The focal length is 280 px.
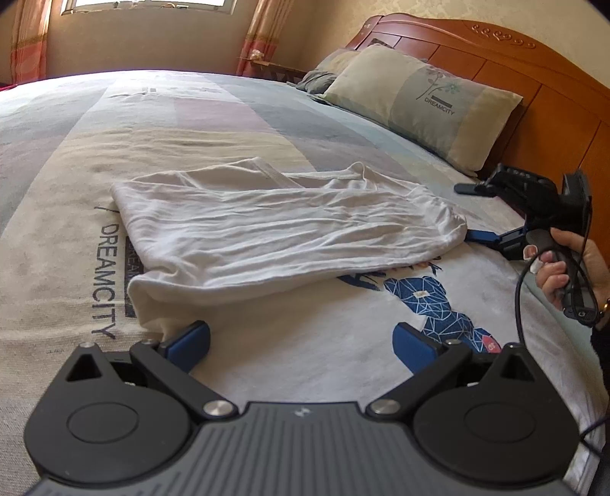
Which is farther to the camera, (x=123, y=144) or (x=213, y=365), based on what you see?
(x=123, y=144)

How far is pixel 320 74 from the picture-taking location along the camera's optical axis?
3.804 ft

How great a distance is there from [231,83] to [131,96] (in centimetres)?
49.9

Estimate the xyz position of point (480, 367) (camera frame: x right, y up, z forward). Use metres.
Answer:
(0.065, -0.041, 0.082)

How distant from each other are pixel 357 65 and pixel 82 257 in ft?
3.669

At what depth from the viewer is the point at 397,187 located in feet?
1.324

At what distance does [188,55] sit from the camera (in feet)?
5.432

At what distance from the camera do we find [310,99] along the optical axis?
970 mm

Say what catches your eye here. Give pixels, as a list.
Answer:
- pastel patchwork bedsheet [57, 191]

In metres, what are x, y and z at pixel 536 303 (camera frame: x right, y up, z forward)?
(0.313, -0.063, 0.276)

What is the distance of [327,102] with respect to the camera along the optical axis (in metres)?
0.988

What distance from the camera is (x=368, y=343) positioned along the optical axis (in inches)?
6.78

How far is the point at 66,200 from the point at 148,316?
6.09 inches

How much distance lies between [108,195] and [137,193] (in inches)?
1.24

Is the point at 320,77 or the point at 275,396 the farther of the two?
the point at 320,77

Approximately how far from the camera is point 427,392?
66 millimetres

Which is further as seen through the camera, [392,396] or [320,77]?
[320,77]

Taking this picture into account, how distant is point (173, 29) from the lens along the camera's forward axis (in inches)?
57.40
